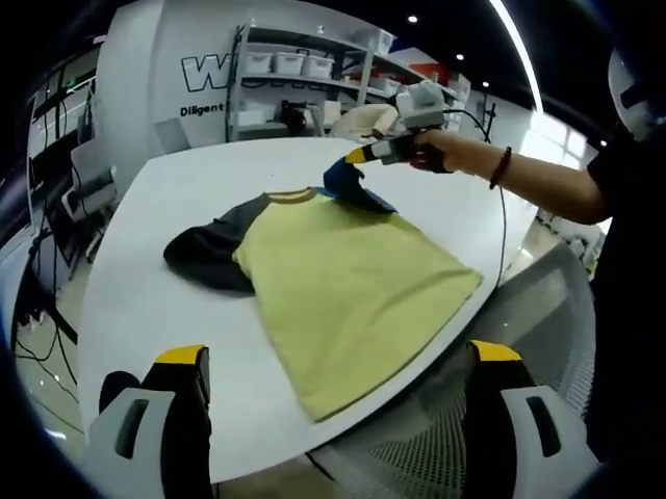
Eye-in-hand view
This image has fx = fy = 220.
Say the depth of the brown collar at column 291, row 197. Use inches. 19.3 inches
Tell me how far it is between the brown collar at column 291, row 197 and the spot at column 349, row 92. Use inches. 122.3 inches
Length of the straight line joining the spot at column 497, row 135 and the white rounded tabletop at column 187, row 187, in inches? 227.1 inches
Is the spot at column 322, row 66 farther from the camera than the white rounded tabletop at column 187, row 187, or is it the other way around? the spot at column 322, row 66
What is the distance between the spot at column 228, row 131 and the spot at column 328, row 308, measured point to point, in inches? 104.7 inches
